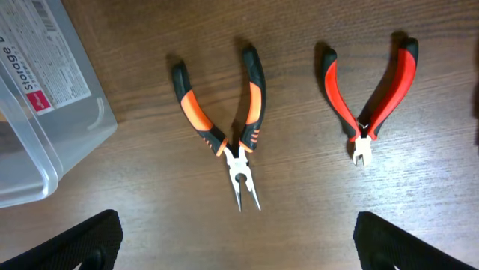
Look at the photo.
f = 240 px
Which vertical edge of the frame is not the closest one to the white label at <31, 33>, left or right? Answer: Right
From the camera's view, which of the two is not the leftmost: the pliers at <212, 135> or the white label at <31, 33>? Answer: The pliers
